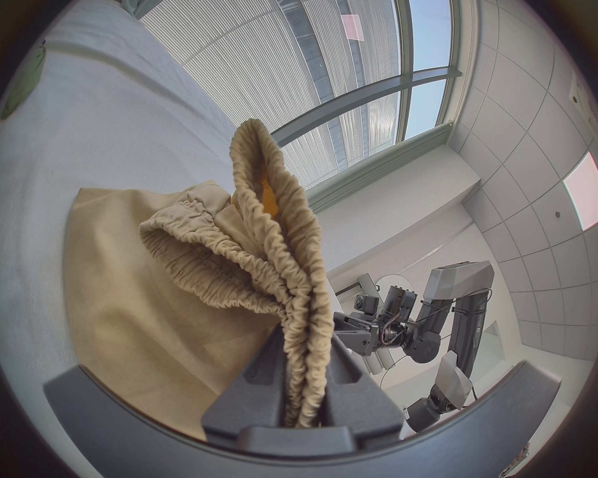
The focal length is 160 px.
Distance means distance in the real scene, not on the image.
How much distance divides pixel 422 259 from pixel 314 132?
2414 millimetres

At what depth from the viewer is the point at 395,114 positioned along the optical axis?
134.0cm

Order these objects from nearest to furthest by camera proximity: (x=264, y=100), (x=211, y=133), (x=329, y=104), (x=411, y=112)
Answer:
(x=211, y=133) → (x=264, y=100) → (x=329, y=104) → (x=411, y=112)

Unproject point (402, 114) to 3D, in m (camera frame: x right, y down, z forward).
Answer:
(1.205, -1.443, 1.365)

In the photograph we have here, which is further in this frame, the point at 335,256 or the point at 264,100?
the point at 335,256

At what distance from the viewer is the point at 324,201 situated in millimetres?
1946

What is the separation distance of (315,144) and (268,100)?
0.604m

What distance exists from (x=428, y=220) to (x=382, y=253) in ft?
2.841

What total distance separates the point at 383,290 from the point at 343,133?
2.237 meters

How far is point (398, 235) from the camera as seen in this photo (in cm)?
185.4

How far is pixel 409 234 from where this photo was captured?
2.138 m

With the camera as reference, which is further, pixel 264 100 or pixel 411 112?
pixel 411 112

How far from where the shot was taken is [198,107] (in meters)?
0.430

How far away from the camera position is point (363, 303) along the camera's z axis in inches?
10.10

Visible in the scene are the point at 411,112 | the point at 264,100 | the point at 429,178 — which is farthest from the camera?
the point at 429,178

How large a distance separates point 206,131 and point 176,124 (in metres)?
0.161

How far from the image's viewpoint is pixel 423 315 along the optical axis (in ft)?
0.812

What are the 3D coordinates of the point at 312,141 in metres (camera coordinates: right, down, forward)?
(0.133, -0.909, 1.355)

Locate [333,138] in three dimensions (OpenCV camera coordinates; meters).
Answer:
(0.336, -0.980, 1.396)

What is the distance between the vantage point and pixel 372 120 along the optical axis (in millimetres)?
1346

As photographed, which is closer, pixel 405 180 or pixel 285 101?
pixel 285 101

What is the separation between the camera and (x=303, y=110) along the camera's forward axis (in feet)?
3.663

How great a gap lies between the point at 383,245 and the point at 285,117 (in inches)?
73.72
